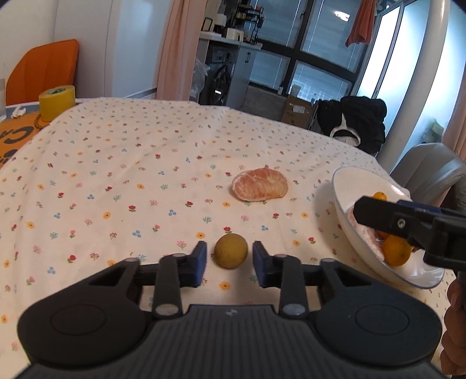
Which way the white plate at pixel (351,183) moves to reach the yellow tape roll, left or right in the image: left.
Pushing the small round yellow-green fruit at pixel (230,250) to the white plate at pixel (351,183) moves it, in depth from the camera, farther
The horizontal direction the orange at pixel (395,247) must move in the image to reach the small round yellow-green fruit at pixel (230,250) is left.
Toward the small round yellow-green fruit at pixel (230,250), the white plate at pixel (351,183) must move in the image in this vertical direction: down.
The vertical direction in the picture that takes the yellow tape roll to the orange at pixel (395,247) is down.
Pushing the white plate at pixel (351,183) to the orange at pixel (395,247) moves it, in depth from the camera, closer
